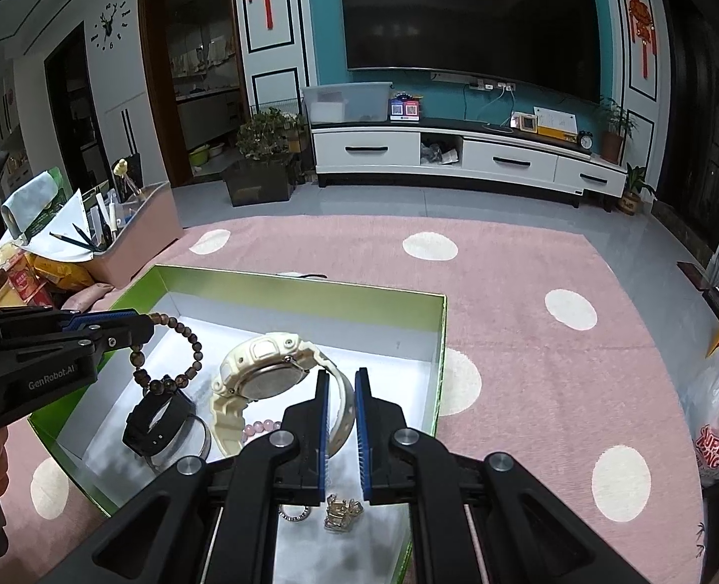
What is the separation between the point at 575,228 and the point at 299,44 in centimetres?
195.3

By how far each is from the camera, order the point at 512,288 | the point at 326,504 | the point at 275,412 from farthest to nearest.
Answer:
the point at 512,288, the point at 275,412, the point at 326,504

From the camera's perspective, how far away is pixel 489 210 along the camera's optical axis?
4.892 ft

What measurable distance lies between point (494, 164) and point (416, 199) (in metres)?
0.517

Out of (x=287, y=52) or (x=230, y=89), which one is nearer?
(x=287, y=52)

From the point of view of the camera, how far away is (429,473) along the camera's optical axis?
60 millimetres

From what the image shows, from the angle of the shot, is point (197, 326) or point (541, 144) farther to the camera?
point (541, 144)

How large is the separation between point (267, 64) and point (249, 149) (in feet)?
2.037

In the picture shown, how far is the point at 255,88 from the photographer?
163.7cm

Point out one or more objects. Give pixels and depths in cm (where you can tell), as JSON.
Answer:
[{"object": "bead bracelet", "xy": [183, 348]}, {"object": "cream watch", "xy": [268, 370], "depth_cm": 12.2}]

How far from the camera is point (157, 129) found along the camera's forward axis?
1864 mm

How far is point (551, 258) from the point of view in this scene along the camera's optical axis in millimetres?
364

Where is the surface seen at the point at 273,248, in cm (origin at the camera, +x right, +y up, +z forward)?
(-11.8, 6.1, 40.8)

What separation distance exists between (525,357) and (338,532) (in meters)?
0.210

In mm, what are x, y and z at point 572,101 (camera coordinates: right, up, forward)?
(1424, 1257, 1360)

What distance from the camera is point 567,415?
0.637 feet

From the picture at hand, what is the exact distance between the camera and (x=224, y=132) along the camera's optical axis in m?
3.001

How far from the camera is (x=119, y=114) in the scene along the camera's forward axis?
1.731m
